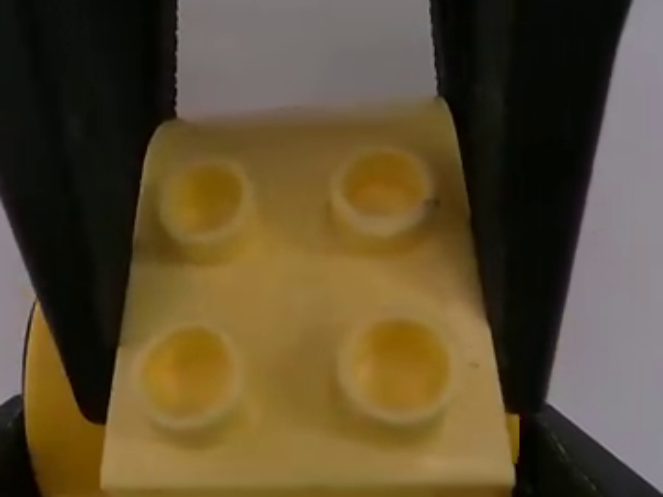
> Please estimate the fingertips' distance from the block at pixel (x=306, y=363).
Roughly 40 mm
